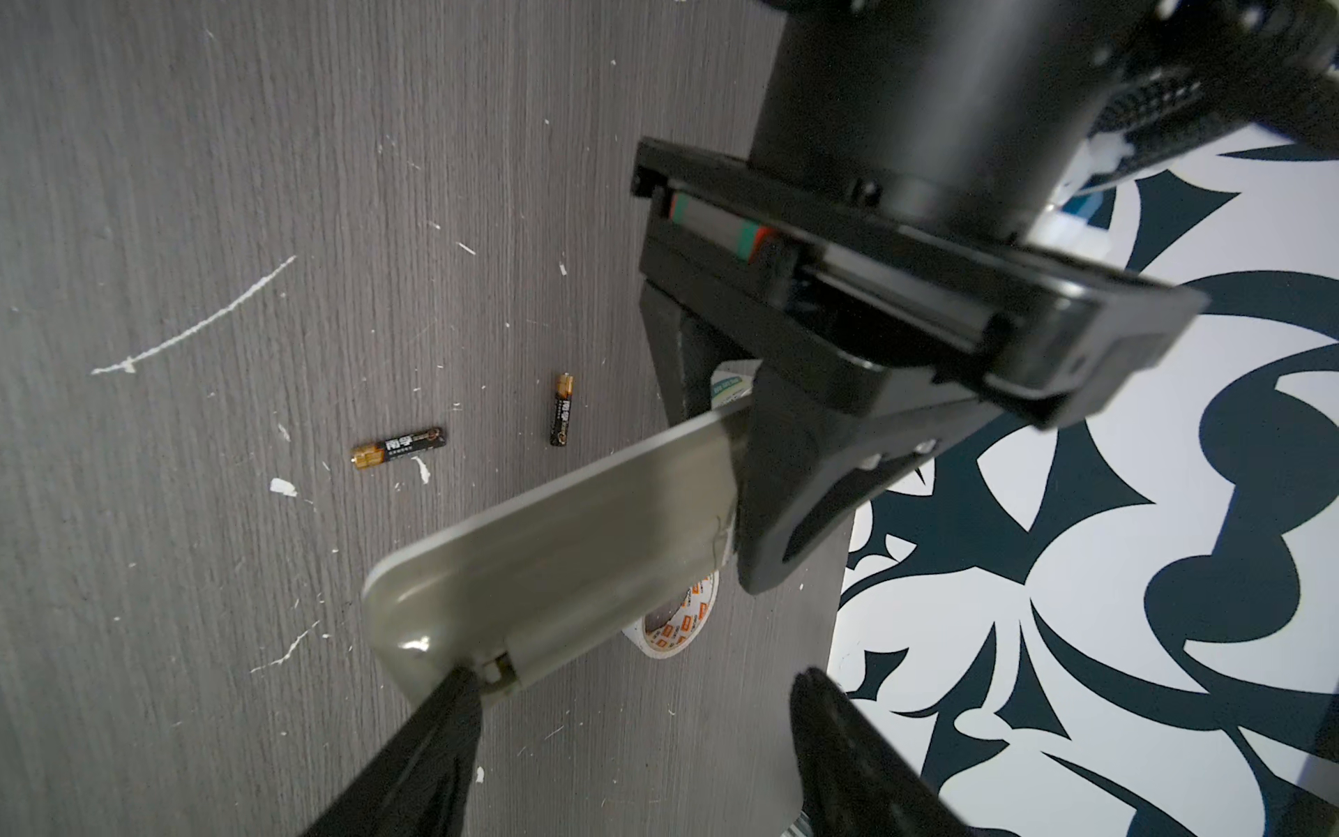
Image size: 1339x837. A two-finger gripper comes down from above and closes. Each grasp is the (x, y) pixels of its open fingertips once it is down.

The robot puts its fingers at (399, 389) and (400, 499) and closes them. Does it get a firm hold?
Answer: Yes

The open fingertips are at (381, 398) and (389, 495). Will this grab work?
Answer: Yes

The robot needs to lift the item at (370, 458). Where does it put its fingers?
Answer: [[304, 458], [476, 435]]

